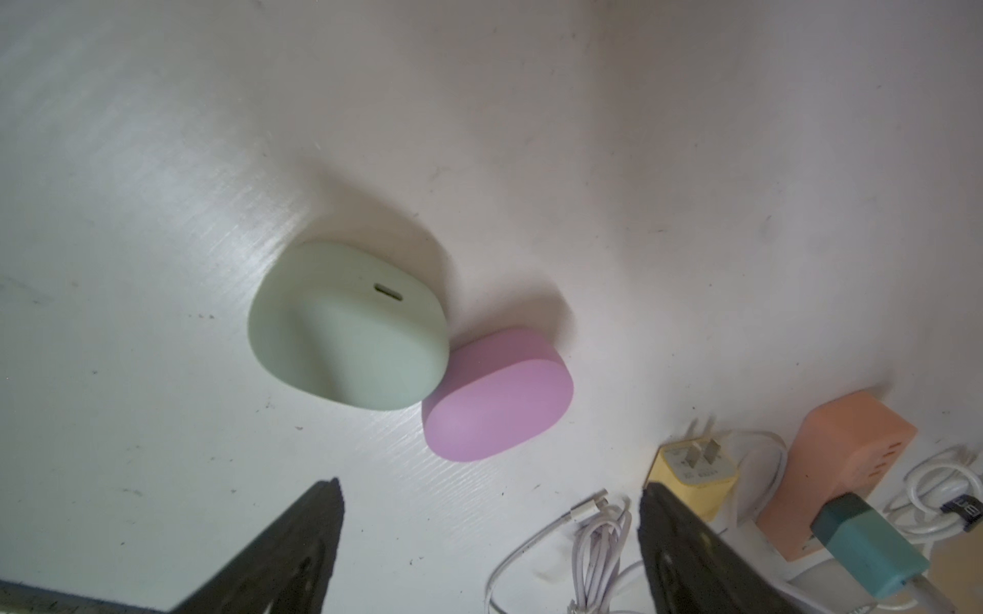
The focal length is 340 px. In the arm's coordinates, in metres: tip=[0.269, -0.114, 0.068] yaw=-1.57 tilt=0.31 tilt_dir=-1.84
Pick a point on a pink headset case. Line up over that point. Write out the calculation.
Pink headset case: at (503, 395)
Spot straight below the gripper: (462, 406)
Error right in the image ≈ 0.015 m
Error up in the image ≈ 0.002 m
Image right, in the arm's axes = (cos(yaw), sin(yaw)) = (cos(-1.57), sin(-1.57)) = (0.001, -1.000)
Image up, in the arm's axes = (-sin(yaw), cos(yaw)) = (1.000, 0.001)
Move = error right × image right + error up × image up = 0.015 × (0.001, -1.000) + 0.002 × (1.000, 0.001) = (0.002, -0.015) m
Target = tip + move = (0.269, -0.114) + (0.002, -0.015) = (0.271, -0.129) m
Length of the move = √(0.002² + (-0.015)²) = 0.015 m
Lined up before moving (within 0.02 m)? 0.015 < 0.02, so yes
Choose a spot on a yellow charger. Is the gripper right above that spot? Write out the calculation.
Yellow charger: at (694, 469)
Spot straight below the gripper: (462, 406)
Error right in the image ≈ 0.134 m
Error up in the image ≈ -0.088 m
Image right, in the arm's axes = (cos(yaw), sin(yaw)) = (cos(-1.57), sin(-1.57)) = (0.001, -1.000)
Image up, in the arm's axes = (-sin(yaw), cos(yaw)) = (1.000, 0.001)
Move = error right × image right + error up × image up = 0.134 × (0.001, -1.000) + (-0.088) × (1.000, 0.001) = (-0.088, -0.134) m
Target = tip + move = (0.269, -0.114) + (-0.088, -0.134) = (0.181, -0.248) m
Length of the move = √((-0.088)² + (-0.134)²) = 0.160 m
Lined up (within 0.02 m)? 0.160 ≥ 0.02, so no
